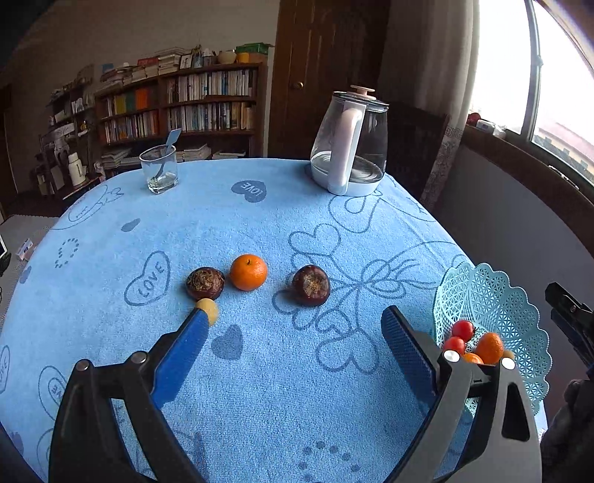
Edge to edge, the dark brown fruit at column 310, row 282 spans 1.5 inches.
A gripper closing on the orange at column 248, row 272 needs an opening of about 1.5 inches.
The picture puts the dark brown fruit at column 310, row 282 at a depth of 9.0 inches.
As far as I can tell, the orange at column 248, row 272 is 8.9 inches from the camera.
